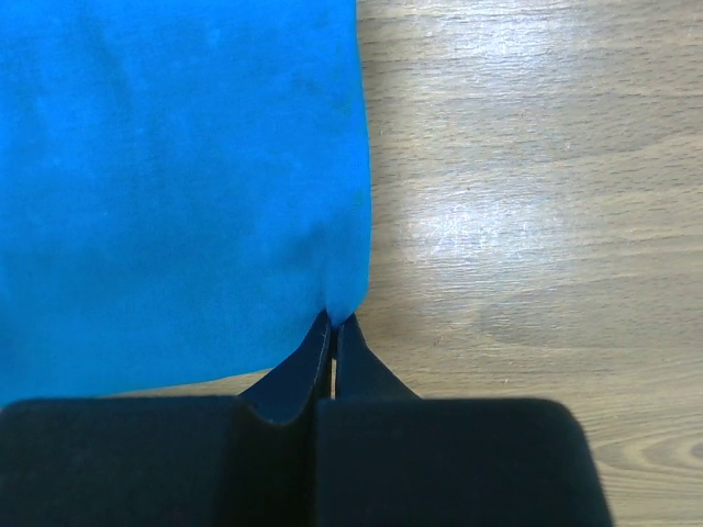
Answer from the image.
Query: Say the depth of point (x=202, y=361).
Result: Point (x=202, y=361) sits about 152 millimetres away.
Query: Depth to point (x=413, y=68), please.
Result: 122 millimetres from the camera.
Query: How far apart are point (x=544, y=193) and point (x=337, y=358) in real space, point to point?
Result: Roughly 84 millimetres in a straight line.
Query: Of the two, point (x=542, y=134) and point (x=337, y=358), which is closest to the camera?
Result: I'd say point (x=337, y=358).
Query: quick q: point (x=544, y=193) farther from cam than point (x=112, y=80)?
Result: yes
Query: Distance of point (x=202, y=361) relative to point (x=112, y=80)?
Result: They're about 92 millimetres apart.
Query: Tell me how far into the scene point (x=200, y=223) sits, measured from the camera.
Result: Roughly 131 millimetres from the viewpoint.
